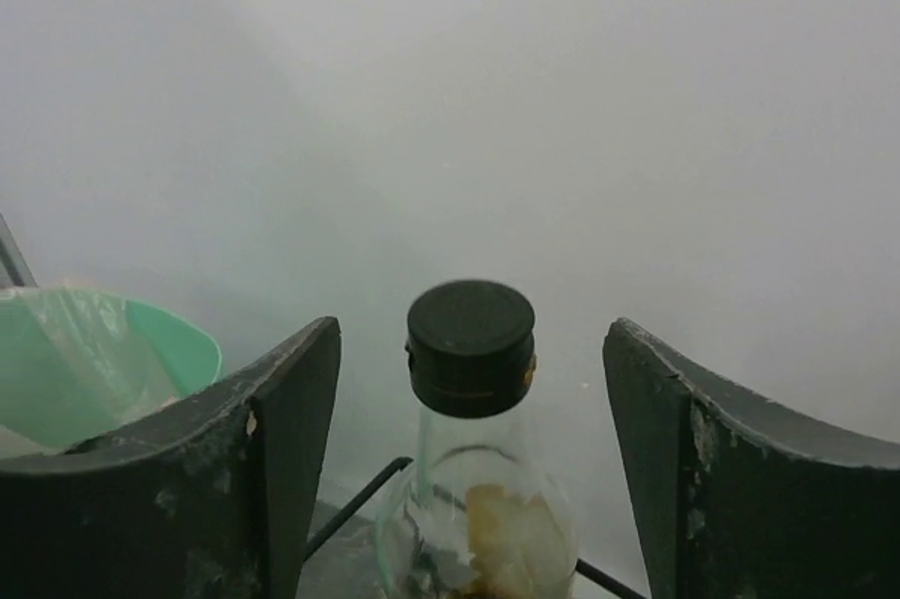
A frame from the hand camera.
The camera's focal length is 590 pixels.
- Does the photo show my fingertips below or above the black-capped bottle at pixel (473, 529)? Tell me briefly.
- The fingertips appear above the black-capped bottle at pixel (473, 529) in the photo.
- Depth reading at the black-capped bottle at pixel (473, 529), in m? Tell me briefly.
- Roughly 0.162 m from the viewpoint.
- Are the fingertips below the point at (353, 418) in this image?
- No.
